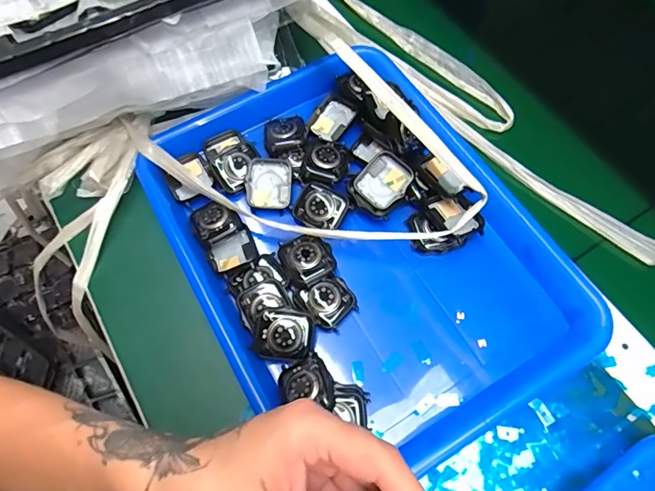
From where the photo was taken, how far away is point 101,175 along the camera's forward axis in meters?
0.38

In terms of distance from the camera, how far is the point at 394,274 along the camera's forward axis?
14.40 inches

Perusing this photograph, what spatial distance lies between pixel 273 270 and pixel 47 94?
209 millimetres

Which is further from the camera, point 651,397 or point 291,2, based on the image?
point 291,2

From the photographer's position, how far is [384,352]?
1.108 ft

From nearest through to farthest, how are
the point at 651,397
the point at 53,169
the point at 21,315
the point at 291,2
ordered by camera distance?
the point at 651,397, the point at 291,2, the point at 53,169, the point at 21,315

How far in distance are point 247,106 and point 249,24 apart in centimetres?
7.0

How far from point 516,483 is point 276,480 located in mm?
183

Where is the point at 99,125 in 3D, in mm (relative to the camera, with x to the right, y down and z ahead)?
(-202, -107, 403)

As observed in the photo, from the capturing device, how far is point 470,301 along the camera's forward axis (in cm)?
35.1

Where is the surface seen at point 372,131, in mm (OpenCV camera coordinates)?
(40, -101, 401)

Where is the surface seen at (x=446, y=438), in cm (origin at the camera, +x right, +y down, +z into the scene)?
(7.8, 12.6, 29.6)

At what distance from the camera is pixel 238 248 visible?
37.0cm

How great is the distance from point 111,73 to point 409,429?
0.34 m

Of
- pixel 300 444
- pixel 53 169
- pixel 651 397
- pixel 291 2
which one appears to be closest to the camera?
pixel 300 444

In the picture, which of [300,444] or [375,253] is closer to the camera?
[300,444]

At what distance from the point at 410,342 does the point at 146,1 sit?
30.9 cm

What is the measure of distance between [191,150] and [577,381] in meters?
0.36

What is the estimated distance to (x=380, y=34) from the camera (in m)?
0.47

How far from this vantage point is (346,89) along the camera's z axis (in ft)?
1.36

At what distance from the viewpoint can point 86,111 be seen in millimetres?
357

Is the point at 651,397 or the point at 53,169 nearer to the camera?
the point at 651,397

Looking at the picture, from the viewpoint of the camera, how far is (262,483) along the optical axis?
20.5 centimetres
